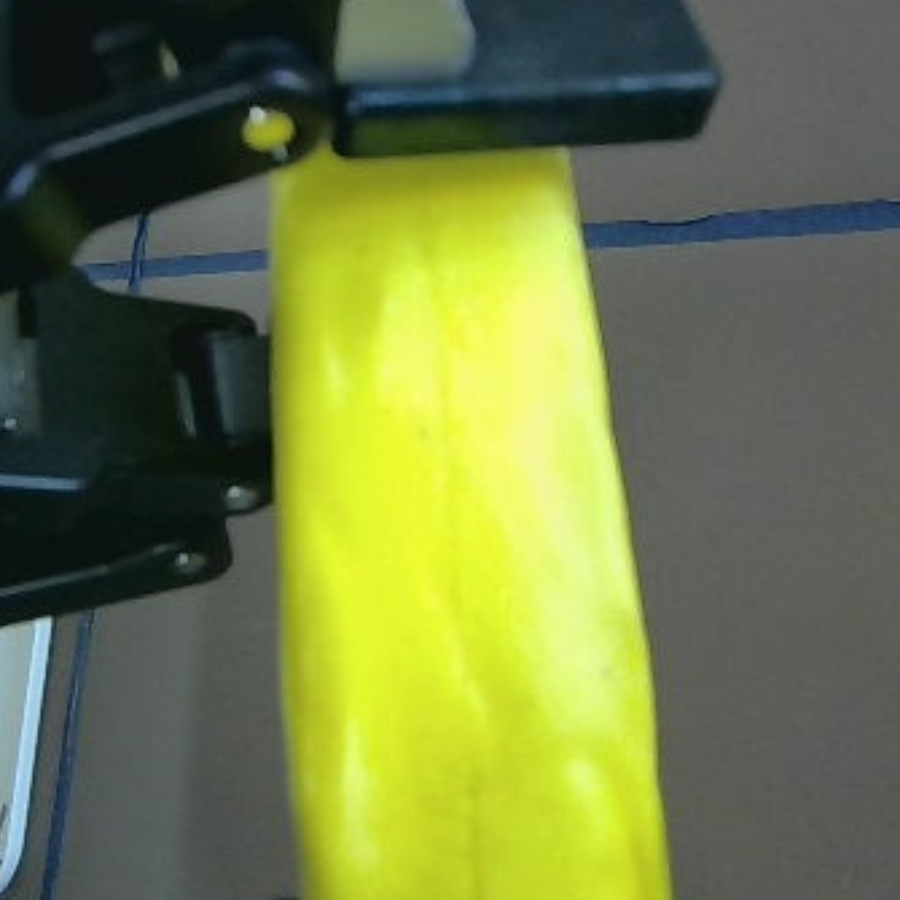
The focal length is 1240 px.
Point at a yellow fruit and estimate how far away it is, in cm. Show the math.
Pixel: (463, 635)
Edges: (282, 570), (631, 542)
Size in the image = sqrt((631 - 282)^2 + (570 - 542)^2) = 350 px
Real size ≈ 3.6 cm
Depth = focal length * real size / size in the image = 1240 * 3.6 / 350 = 12.8 cm
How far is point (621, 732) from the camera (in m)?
0.119
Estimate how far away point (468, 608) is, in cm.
12.3
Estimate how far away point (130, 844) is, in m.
0.561
